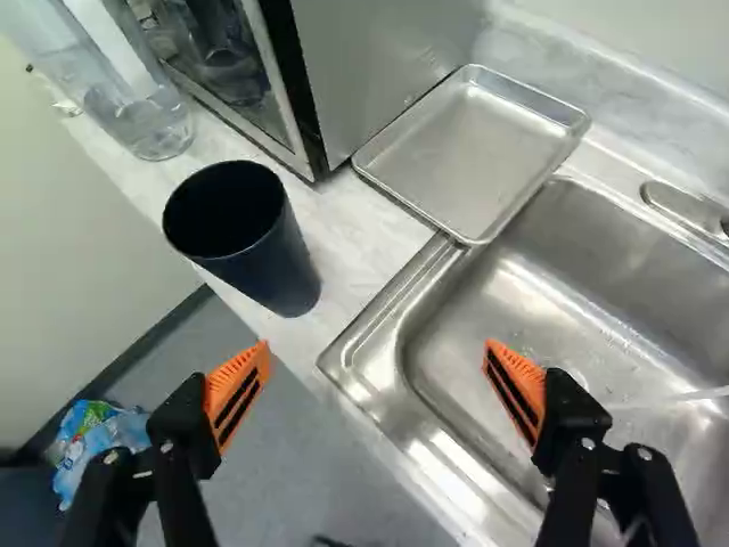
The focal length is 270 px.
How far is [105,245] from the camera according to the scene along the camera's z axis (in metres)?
0.89

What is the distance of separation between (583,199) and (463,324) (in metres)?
0.28

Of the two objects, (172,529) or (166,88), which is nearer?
(172,529)

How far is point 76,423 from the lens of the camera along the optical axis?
3.021 ft

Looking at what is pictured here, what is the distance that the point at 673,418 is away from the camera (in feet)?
1.48

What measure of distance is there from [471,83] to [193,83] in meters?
0.48

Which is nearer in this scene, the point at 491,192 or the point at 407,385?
the point at 407,385

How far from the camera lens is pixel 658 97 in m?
0.37

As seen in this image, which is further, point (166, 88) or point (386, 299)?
point (166, 88)

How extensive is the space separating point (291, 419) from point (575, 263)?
106.6 cm

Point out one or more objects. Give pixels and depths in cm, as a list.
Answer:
- dark blue cup (268, 256): 20.0 cm
- shallow metal tray (473, 154): 43.1 cm

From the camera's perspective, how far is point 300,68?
257 millimetres

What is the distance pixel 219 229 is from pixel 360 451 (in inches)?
40.21

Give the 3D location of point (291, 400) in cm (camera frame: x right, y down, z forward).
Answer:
(-33.5, 46.5, 109.5)

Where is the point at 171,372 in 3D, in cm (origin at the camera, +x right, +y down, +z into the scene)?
(-87.4, 37.4, 116.5)

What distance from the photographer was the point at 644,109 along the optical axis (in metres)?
0.39

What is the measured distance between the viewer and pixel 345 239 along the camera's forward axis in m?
0.38

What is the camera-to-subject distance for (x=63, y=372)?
97.1cm
